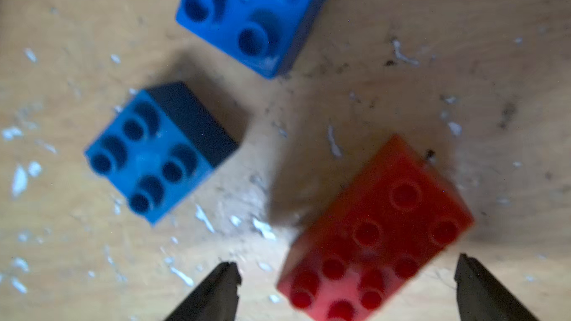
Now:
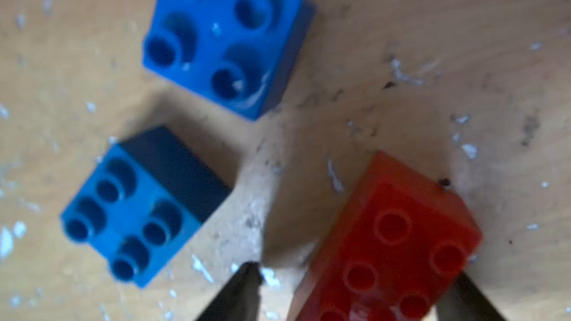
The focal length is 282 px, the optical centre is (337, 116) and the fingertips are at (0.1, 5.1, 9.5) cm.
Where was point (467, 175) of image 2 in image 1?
[451, 150]
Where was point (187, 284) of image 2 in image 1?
[189, 232]
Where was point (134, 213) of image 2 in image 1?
[155, 153]
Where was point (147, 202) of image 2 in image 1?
[167, 145]
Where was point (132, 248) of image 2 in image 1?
[150, 184]
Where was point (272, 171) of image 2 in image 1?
[277, 132]
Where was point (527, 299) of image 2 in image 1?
[494, 266]
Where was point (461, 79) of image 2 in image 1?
[452, 63]
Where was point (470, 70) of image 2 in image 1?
[460, 56]
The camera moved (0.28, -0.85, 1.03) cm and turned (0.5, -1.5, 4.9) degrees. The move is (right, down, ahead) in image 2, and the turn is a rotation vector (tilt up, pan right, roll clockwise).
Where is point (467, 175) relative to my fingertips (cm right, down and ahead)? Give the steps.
Same point in image 1: (451, 150)
Lens distortion: small
Corrected for the turn = (451, 150) rotated by (-0.5, 1.5, -4.9) degrees = (462, 143)
Shift in y = 143 - 175 = -32 px
Pixels from centre = 143 - 116 = 27 px
Depth = (focal length * move down - pixels from centre * move ahead) / shift = (282 * (-0.85) - 27 * 1.03) / (-32) = (-239.7 - 27.81) / (-32) = -267.51 / (-32) = 8.4 cm
Right of the camera ≈ 3.9 cm
Down from the camera ≈ 1.6 cm
Offset = (right, down, depth) - fingertips = (3.9, 1.6, 8.4) - (0.1, 5.1, 9.5) = (3.8, -3.5, -1.1) cm
Between the fingers? no
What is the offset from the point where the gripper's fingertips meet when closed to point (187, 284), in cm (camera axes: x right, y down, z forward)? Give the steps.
Same point in image 1: (189, 232)
Lens distortion: small, but non-square pixels can throw off triangulation
Estimated depth ≈ 10.5 cm
Right of the camera ≈ -5.6 cm
Down from the camera ≈ 5.8 cm
Offset = (right, down, depth) - fingertips = (-5.6, 5.8, 10.5) - (0.1, 5.1, 9.5) = (-5.7, 0.7, 1.0) cm
Between the fingers? no
